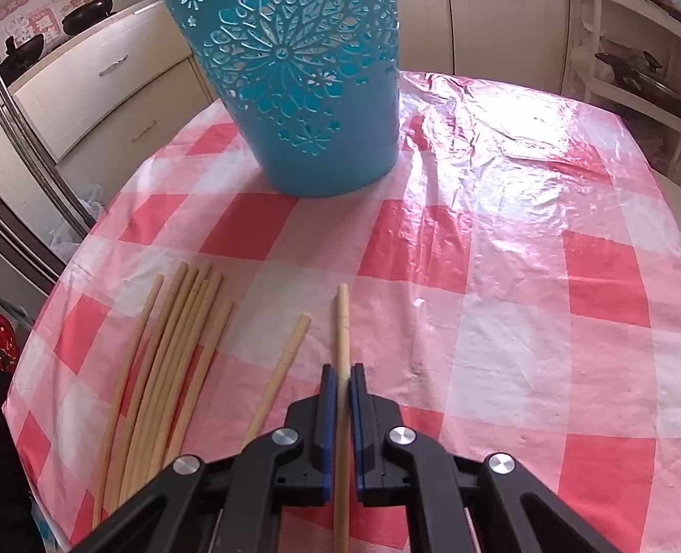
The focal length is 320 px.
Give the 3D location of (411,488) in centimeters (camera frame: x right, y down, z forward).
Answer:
(1.6, 4.9, 6.0)

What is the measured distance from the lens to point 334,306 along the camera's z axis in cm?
15.0

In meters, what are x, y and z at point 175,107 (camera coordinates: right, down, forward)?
(-0.731, -0.766, 1.124)

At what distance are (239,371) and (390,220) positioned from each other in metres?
0.11

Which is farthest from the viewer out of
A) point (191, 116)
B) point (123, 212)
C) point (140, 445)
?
point (191, 116)

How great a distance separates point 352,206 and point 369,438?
0.14 metres

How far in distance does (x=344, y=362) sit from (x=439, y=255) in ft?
0.24

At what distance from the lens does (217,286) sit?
0.17 m

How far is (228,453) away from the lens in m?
0.12

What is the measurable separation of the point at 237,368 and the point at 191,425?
37 mm

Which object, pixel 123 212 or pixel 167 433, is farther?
pixel 123 212

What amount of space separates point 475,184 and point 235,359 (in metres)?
0.17

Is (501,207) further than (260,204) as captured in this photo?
No

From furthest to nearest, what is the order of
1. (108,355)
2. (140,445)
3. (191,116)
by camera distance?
(191,116) → (108,355) → (140,445)

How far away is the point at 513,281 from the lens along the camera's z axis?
0.453 feet

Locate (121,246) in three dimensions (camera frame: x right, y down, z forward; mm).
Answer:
(-186, -29, 223)

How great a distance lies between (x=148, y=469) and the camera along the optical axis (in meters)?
0.11

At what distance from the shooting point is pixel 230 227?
20.1cm

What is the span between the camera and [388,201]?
185 mm

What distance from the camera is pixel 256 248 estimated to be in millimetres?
184

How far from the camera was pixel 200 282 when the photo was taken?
0.18 metres

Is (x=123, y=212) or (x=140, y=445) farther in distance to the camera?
(x=123, y=212)

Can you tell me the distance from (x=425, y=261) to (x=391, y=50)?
0.12m
